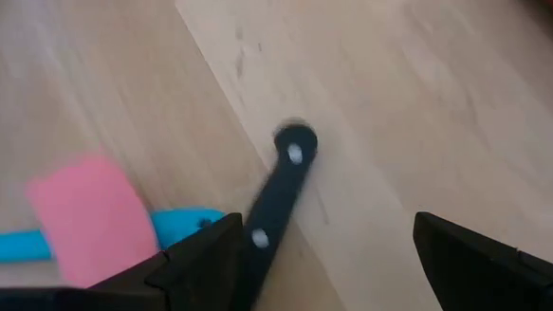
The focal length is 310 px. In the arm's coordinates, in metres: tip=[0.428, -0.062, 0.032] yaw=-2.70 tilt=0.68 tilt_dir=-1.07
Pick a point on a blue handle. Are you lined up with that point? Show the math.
Blue handle: pixel (18, 246)
Where the gripper would land if lowered vertically: (325, 234)
Gap right in the image ≈ -0.126 m
Gap up in the image ≈ -0.008 m
Image right, in the arm's axes = (cos(yaw), sin(yaw)) = (cos(-2.70), sin(-2.70)) = (-0.904, -0.427)
Image up, in the arm's axes = (-sin(yaw), cos(yaw)) = (0.427, -0.904)
Move = gap right × image right + gap up × image up = -0.126 × (-0.904, -0.427) + (-0.008) × (0.427, -0.904) = (0.110, 0.061) m
Goal = tip + move = (0.428, -0.062) + (0.110, 0.061) = (0.538, -0.001) m
Length of the move = √(0.110² + 0.061²) = 0.126 m
Lined up (within 0.02 m)? 0.126 ≥ 0.02, so no
